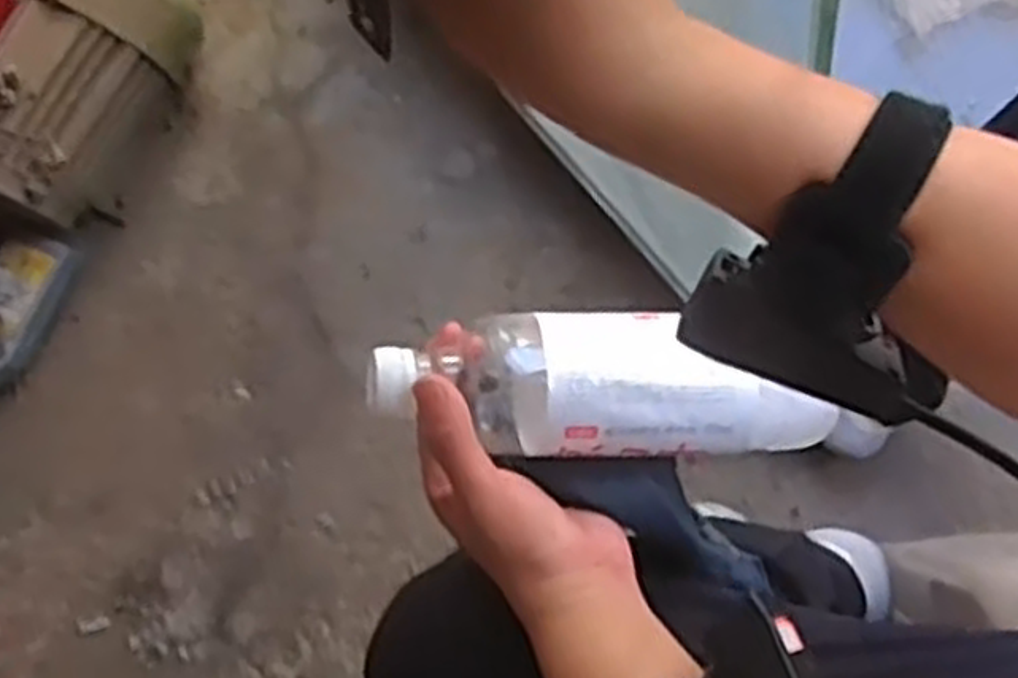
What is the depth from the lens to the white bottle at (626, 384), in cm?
54.9
